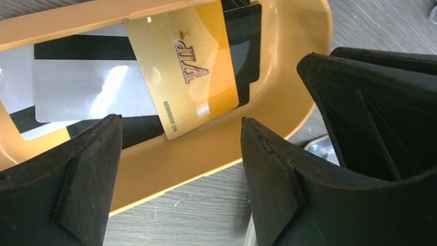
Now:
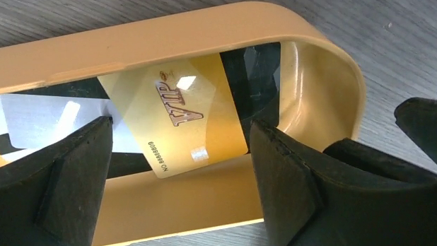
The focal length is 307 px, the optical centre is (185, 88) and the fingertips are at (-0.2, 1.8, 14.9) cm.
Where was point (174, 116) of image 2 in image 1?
[186, 74]
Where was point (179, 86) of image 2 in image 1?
[192, 44]
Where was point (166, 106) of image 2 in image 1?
[181, 64]
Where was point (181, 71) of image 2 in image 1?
[195, 30]
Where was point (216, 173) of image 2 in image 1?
[216, 128]
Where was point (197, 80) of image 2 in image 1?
[206, 38]
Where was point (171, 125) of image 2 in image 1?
[183, 83]
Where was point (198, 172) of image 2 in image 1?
[201, 129]
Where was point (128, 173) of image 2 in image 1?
[142, 140]
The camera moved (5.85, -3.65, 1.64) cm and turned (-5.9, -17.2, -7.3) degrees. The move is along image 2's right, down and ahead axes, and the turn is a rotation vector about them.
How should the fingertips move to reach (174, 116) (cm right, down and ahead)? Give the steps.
Match in image 1: (186, 74)
Lens distortion: small
With the camera's turn undone = (186, 74) rotated by (5.9, 17.2, 7.3) degrees = (286, 47)
Parallax in x = 286 - 174 = 112 px
Pixels from centre = 286 - 185 = 101 px
Depth = (focal length * move right - pixels from centre * move ahead) / parallax = (307 * 5.85 - 101 * 1.64) / 112 = (1795.95 - 165.64) / 112 = 1630.31 / 112 = 14.6 cm
Right of the camera = (x - centre x) * depth / focal length = (174 - 185) * 14.6 / 307 = -0.5 cm
Down from the camera = (y - centre y) * depth / focal length = (116 - 88) * 14.6 / 307 = 1.3 cm
From the fingertips = (right, down, depth) - fingertips = (-0.5, 1.3, 14.6) - (-0.2, 1.8, 14.9) = (-0.3, -0.5, -0.3) cm
If I closed now, would that point be between the fingertips? yes
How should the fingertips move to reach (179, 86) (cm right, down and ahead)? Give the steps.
Match in image 1: (192, 44)
Lens distortion: small
With the camera's turn undone = (192, 44) rotated by (5.9, 17.2, 7.3) degrees = (297, 15)
Parallax in x = 297 - 179 = 118 px
Pixels from centre = 297 - 185 = 112 px
Depth = (focal length * move right - pixels from centre * move ahead) / parallax = (307 * 5.85 - 112 * 1.64) / 118 = (1795.95 - 183.68) / 118 = 1612.27 / 118 = 13.7 cm
Right of the camera = (x - centre x) * depth / focal length = (179 - 185) * 13.7 / 307 = -0.3 cm
Down from the camera = (y - centre y) * depth / focal length = (86 - 88) * 13.7 / 307 = -0.1 cm
From the fingertips = (right, down, depth) - fingertips = (-0.3, -0.1, 13.7) - (-0.2, 1.8, 14.9) = (-0.1, -1.9, -1.2) cm
If I closed now, would that point be between the fingertips? no
